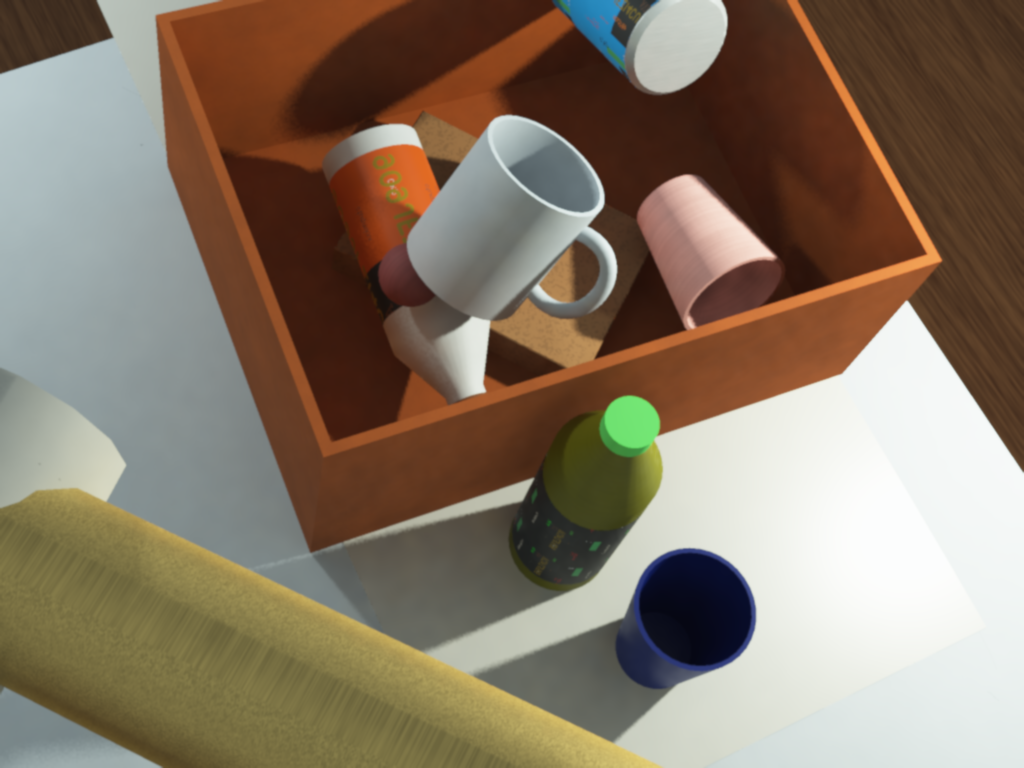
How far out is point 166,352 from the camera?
1.001 meters

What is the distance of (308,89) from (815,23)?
1.260 metres

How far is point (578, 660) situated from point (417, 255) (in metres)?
0.278

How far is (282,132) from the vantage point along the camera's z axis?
1064 millimetres

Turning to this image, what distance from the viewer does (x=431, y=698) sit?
466mm

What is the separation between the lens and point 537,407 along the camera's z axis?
0.875 metres

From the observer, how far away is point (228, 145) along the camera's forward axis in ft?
3.451

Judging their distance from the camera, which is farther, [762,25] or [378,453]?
[762,25]

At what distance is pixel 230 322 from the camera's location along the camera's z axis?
0.992 m

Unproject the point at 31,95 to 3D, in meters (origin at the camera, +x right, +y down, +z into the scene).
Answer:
(-0.339, -0.203, 1.063)

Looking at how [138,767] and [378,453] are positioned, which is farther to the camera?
[138,767]

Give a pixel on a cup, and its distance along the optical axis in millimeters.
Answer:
(685, 619), 970 millimeters

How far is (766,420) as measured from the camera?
3.456 feet

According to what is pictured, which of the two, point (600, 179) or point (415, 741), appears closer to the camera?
point (415, 741)

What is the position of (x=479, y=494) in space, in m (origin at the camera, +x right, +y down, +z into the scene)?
(-0.021, 0.073, 0.992)

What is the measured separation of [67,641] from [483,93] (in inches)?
28.53

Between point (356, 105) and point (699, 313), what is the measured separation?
0.932 feet

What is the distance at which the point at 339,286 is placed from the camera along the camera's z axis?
1038mm
